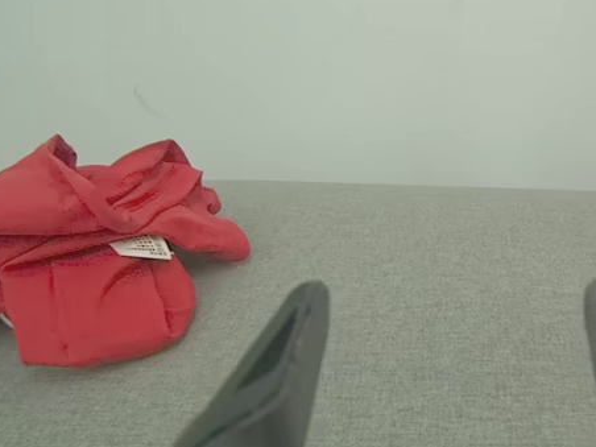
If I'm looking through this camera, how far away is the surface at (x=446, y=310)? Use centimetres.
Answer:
32.0
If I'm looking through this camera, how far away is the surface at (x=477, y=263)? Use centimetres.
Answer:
35.9
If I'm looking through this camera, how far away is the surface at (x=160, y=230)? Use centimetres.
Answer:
35.6
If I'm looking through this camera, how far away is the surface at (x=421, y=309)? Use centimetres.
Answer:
32.3
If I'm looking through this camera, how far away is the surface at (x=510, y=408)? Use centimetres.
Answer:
25.2
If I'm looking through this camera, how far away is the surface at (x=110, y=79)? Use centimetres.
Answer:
71.5
